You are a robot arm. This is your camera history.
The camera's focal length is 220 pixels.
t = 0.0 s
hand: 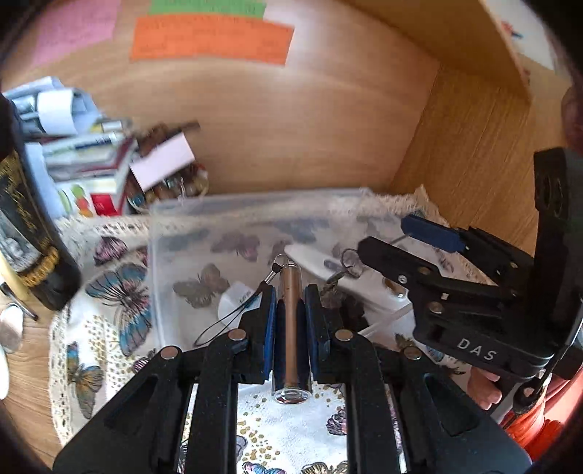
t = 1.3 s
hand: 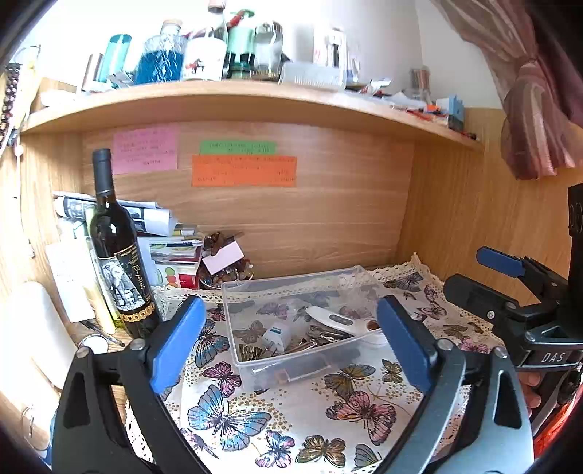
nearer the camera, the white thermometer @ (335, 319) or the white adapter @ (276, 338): The white adapter
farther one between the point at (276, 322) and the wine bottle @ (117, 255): The point at (276, 322)
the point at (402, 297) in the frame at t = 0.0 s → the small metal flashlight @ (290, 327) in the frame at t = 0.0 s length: 16.0 cm
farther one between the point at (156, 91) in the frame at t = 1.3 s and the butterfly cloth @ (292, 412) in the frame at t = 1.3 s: The butterfly cloth @ (292, 412) in the frame at t = 1.3 s
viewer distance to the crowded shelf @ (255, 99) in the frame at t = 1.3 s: 20.4 cm
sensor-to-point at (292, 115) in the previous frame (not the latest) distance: 30.2 cm
